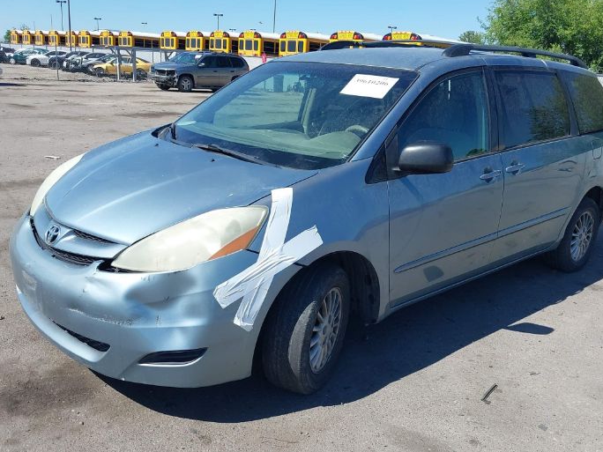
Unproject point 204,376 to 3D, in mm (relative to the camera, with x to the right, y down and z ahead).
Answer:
(-446, 696, 2951)

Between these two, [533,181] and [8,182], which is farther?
[8,182]

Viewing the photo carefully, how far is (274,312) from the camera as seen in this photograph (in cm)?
312

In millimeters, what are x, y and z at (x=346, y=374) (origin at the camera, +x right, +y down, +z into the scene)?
(265, 862, 3699)

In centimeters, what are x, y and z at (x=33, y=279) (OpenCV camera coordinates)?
(-131, 26, 313)

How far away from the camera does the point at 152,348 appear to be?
9.36 ft

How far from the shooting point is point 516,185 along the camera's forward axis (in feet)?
14.6

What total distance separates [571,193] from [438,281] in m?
1.85

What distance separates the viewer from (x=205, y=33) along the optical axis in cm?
4588

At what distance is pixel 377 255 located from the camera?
3.47 metres

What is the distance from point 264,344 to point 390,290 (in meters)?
0.89

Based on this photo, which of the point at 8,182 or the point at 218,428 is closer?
the point at 218,428

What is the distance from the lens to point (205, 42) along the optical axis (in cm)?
4592

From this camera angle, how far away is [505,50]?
4.82m

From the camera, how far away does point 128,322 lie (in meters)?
2.83

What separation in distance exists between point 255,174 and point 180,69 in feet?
89.4

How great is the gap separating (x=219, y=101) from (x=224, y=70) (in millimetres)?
26809

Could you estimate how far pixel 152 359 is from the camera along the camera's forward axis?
9.53ft

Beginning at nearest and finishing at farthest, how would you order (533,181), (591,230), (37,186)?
(533,181)
(591,230)
(37,186)

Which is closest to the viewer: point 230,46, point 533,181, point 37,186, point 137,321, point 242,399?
point 137,321

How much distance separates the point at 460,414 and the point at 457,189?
1.37m

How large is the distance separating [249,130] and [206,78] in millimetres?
27083

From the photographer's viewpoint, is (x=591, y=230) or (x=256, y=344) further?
(x=591, y=230)
